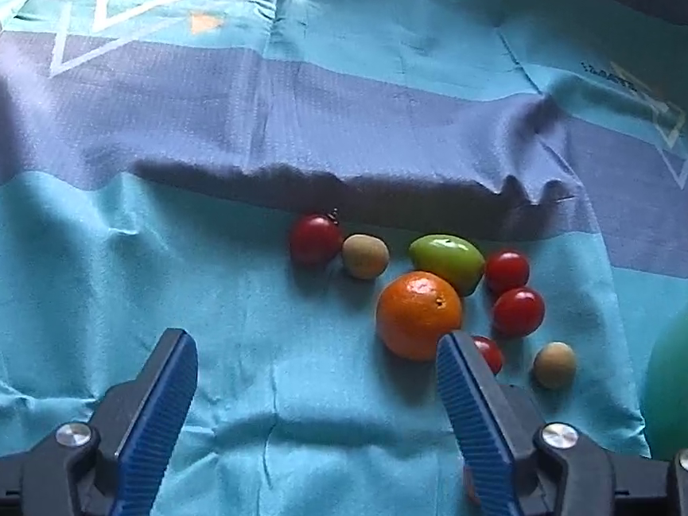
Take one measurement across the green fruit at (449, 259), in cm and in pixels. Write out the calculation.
Physical size ≈ 4.3 cm
Edges: (417, 240), (481, 278)
Size in pixels = √((481 - 417)² + (278 - 240)²) = 74 px
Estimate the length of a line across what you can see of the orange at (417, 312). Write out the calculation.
Physical size ≈ 4.5 cm
Edges: (388, 348), (445, 280)
Size in pixels = √((445 - 388)² + (348 - 280)²) = 89 px
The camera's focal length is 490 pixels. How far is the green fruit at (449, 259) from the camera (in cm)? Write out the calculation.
Distance = focal length · physical size / size in pixels = 490 · 4.3 / 74 = 28.5 cm
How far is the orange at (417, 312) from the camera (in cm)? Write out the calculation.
Distance = focal length · physical size / size in pixels = 490 · 4.5 / 89 = 24.8 cm
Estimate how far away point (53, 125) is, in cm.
28.5
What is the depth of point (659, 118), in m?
0.466
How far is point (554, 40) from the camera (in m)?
0.492
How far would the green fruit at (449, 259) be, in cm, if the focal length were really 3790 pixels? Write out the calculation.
Distance = focal length · physical size / size in pixels = 3790 · 4.3 / 74 = 220.2 cm
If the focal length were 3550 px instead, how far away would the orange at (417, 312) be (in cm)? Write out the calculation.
Distance = focal length · physical size / size in pixels = 3550 · 4.5 / 89 = 179.5 cm
